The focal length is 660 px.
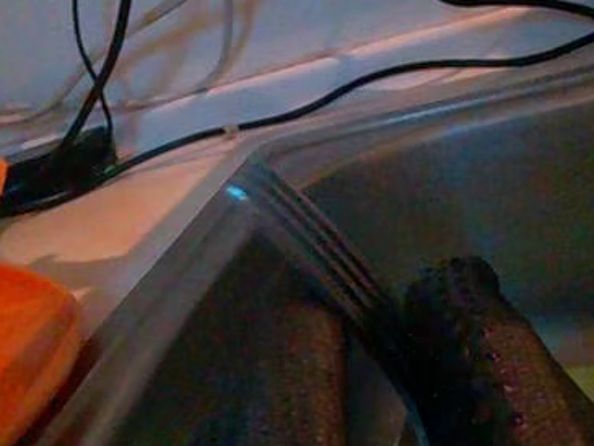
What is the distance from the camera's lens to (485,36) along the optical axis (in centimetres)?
43.3

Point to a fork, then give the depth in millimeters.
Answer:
[313,246], 85 millimeters

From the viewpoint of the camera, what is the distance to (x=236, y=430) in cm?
6.3

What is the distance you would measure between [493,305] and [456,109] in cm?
32.8

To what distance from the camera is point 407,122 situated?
1.307ft

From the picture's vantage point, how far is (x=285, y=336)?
0.241ft

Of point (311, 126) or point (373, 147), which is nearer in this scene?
point (373, 147)

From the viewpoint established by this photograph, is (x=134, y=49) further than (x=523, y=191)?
Yes

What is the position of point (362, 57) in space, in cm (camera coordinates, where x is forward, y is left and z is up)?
(47.1, -4.8, 12.1)

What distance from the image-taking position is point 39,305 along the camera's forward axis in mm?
286

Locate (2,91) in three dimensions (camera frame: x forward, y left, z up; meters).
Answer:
(0.549, 0.243, 0.109)

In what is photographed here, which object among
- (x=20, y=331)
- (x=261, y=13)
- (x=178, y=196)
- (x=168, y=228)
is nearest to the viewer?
(x=20, y=331)

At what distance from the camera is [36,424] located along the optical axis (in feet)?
0.703

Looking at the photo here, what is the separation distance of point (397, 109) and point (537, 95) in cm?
9.5

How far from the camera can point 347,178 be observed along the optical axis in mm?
382

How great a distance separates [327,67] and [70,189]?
217 mm

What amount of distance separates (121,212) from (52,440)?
0.238 meters

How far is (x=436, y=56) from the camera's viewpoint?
1.469 feet
